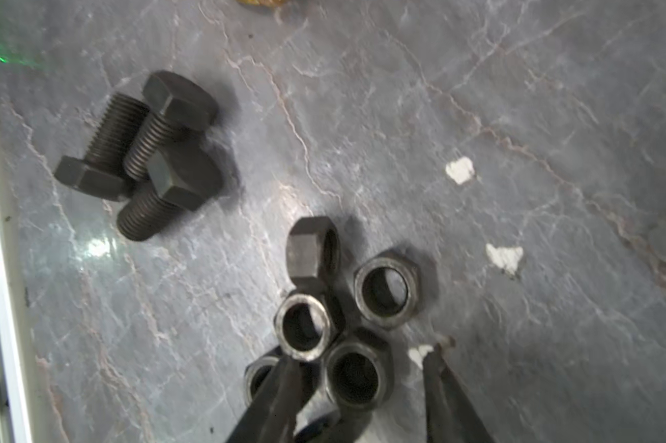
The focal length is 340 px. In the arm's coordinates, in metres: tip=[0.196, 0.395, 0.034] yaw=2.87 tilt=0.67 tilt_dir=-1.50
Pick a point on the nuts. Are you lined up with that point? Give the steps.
Nuts: at (335, 324)
Going straight down, the gripper lands at: (362, 366)
Offset right in the picture ≈ -0.009 m
Offset up in the picture ≈ 0.011 m
Picture right, in the arm's axes = (cos(yaw), sin(yaw)) = (cos(2.87), sin(2.87)) = (-0.963, 0.268)
Picture up, in the arm's axes = (-sin(yaw), cos(yaw)) = (-0.268, -0.963)
Move = offset right × picture right + offset up × picture up = -0.009 × (-0.963, 0.268) + 0.011 × (-0.268, -0.963) = (0.006, -0.013) m
Goal = tip + move = (0.196, 0.395) + (0.006, -0.013) = (0.202, 0.382) m
Distance to move = √(0.006² + (-0.013)²) = 0.014 m
Lined up (within 0.02 m)? 0.014 < 0.02, so yes
